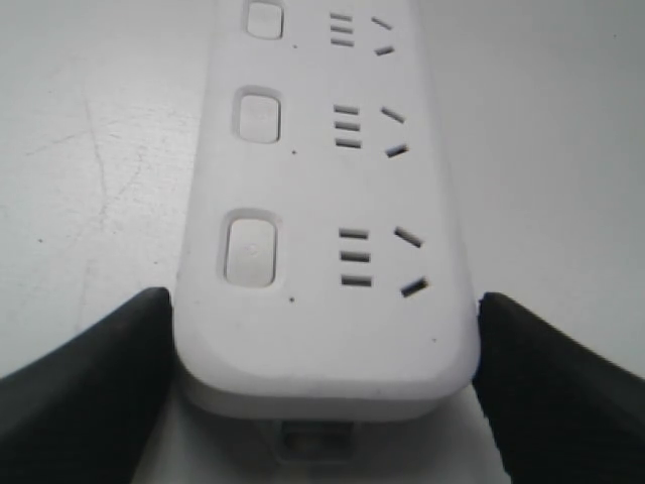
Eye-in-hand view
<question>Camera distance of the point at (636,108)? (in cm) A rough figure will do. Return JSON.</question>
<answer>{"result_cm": 21}</answer>
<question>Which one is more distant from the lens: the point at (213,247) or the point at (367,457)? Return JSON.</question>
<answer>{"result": "point at (367,457)"}</answer>
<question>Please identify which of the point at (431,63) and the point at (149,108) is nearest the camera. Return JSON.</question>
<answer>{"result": "point at (149,108)"}</answer>
